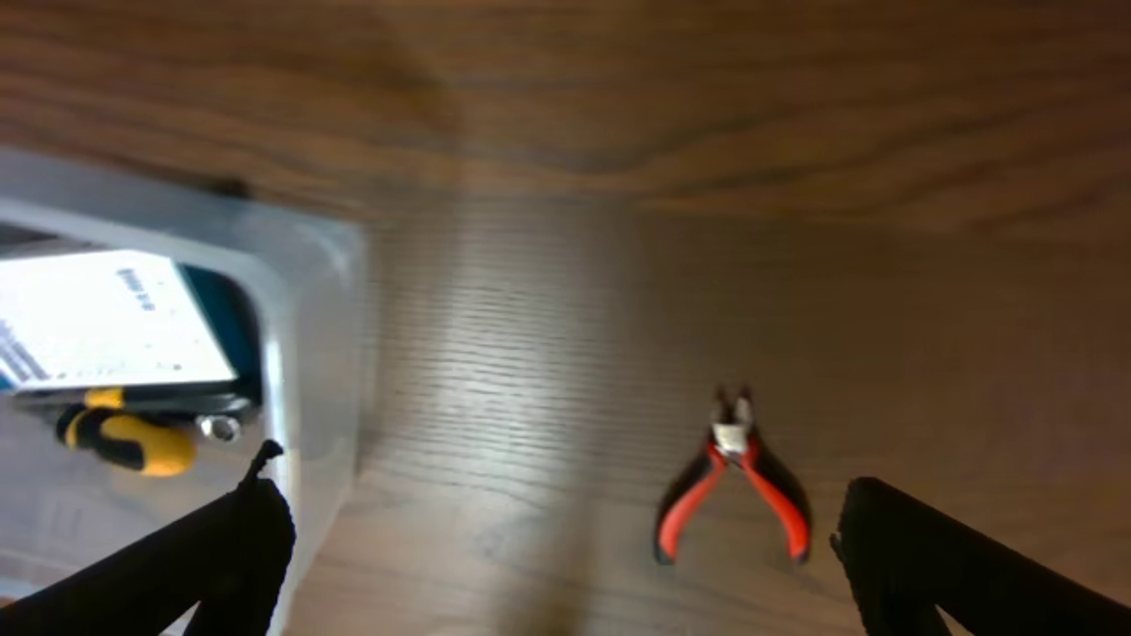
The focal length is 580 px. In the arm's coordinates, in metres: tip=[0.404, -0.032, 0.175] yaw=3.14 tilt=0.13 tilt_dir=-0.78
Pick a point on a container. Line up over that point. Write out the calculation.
Container: at (80, 506)
Going straight down, the gripper lands at: (598, 256)
Gap right in the image ≈ -0.334 m
Gap up in the image ≈ -0.178 m
Image right, in the arm's axes = (cos(yaw), sin(yaw)) = (cos(3.14), sin(3.14)) = (-1.000, 0.002)
Image up, in the arm's axes = (-sin(yaw), cos(yaw)) = (-0.002, -1.000)
Move = gap right · image right + gap up · image up = -0.334 · (-1.000, 0.002) + (-0.178) · (-0.002, -1.000) = (0.334, 0.177) m
Target = tip + move = (0.404, -0.032) + (0.334, 0.177) = (0.738, 0.145) m
Distance to move = √(0.334² + 0.177²) = 0.378 m
Lined up before the move (within 0.02 m)? 0.378 ≥ 0.02, so no
